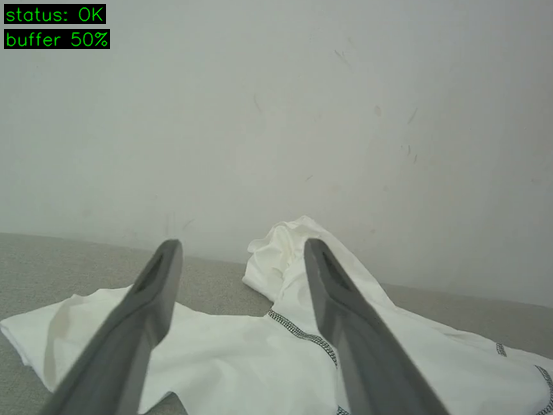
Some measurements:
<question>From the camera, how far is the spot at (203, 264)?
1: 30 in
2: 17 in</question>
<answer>2: 17 in</answer>
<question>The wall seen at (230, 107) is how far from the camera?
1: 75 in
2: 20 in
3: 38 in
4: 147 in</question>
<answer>2: 20 in</answer>
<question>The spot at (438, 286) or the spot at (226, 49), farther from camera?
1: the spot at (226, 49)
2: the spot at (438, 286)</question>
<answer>2: the spot at (438, 286)</answer>
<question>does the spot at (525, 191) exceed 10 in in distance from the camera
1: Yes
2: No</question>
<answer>1: Yes</answer>
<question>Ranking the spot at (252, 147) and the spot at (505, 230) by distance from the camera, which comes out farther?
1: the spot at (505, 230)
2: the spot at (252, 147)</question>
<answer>1: the spot at (505, 230)</answer>
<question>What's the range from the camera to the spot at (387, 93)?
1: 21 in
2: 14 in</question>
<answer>1: 21 in</answer>
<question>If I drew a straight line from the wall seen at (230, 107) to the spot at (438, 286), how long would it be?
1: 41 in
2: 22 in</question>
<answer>2: 22 in</answer>
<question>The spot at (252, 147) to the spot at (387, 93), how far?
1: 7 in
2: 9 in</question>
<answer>2: 9 in</answer>
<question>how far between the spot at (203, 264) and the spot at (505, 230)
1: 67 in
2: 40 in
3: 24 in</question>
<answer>3: 24 in</answer>
